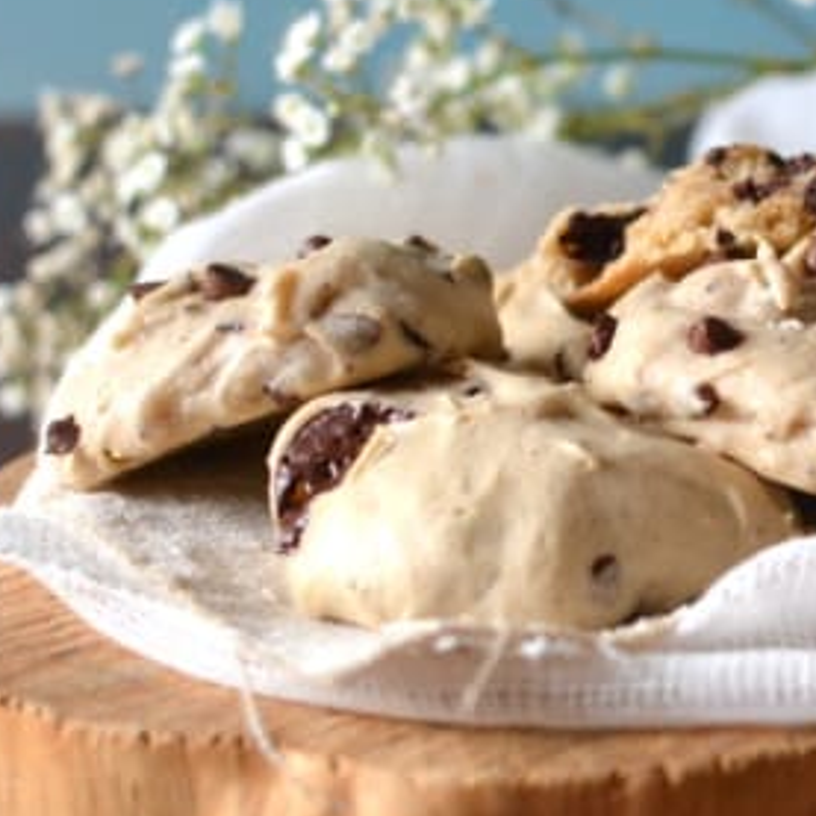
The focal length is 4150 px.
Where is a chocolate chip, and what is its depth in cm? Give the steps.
Pixel: (322, 461)
Edges: (275, 528), (369, 402)
Apparent span = sqrt((369 - 275)**2 + (528 - 402)**2) = 157 px
True span ~ 2.1 cm
Depth = focal length * true span / apparent span = 4150 * 2.1 / 157 = 55.5 cm
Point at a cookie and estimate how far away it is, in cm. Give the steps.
Pixel: (505, 508)
Edges: (269, 496), (793, 525)
Apparent span = sqrt((793 - 269)**2 + (525 - 496)**2) = 525 px
True span ~ 6.7 cm
Depth = focal length * true span / apparent span = 4150 * 6.7 / 525 = 53.0 cm
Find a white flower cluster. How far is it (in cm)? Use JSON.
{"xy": [325, 75], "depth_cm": 69.3}
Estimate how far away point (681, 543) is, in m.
0.530
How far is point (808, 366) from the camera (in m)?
0.541
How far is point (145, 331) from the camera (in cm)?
57.1
